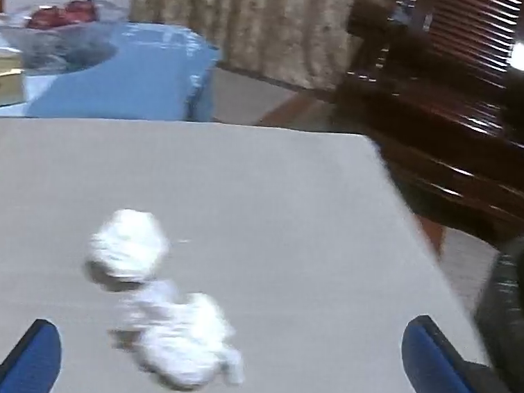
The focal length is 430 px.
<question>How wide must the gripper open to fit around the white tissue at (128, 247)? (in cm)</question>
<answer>4.9 centimeters</answer>
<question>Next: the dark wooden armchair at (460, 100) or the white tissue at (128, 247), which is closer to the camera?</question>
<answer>the white tissue</answer>
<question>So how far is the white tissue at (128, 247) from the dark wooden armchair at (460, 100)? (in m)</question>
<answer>1.478 meters</answer>
